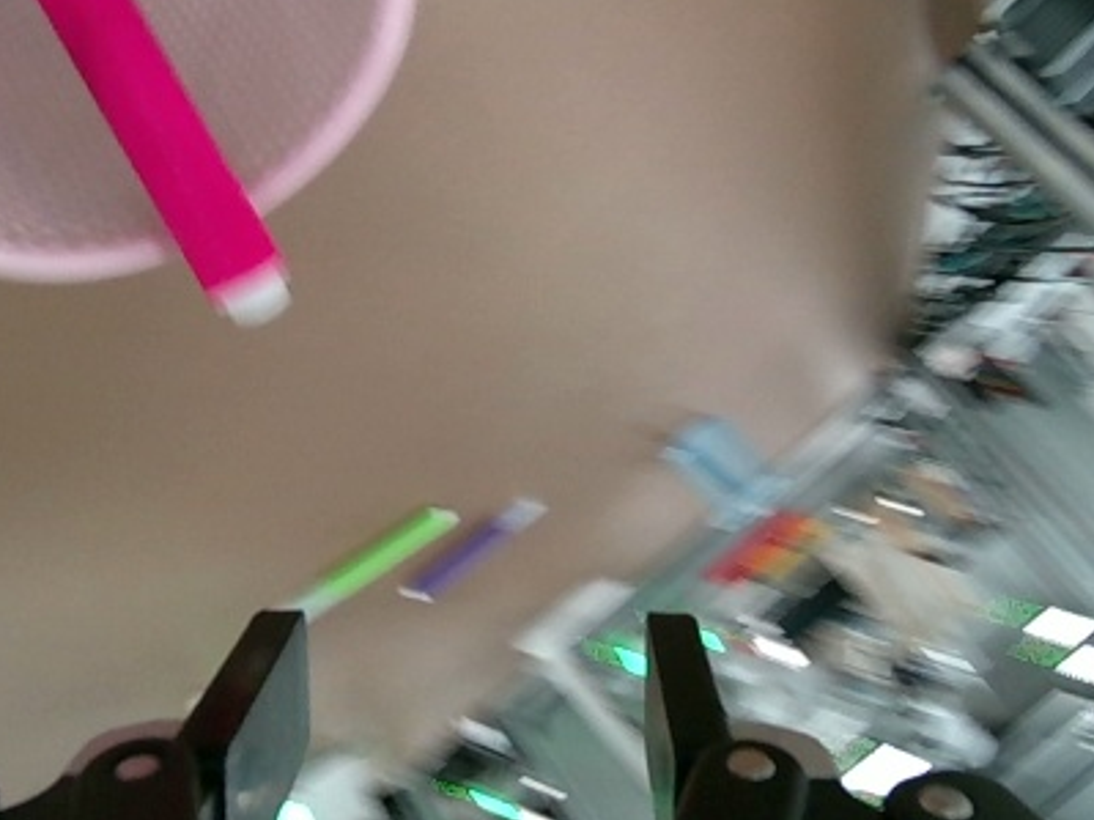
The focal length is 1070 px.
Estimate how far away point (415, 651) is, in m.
1.132
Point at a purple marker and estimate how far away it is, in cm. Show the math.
Pixel: (453, 569)
Opposite edges: (411, 598), (535, 503)
Apparent size = √((535 − 411)² + (598 − 503)²) = 156 px
Real size ≈ 14.0 cm
Distance = focal length × real size ÷ apparent size = 1070 × 14.0 ÷ 156 = 96.0 cm
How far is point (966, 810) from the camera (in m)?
0.104
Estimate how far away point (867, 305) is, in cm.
129.6
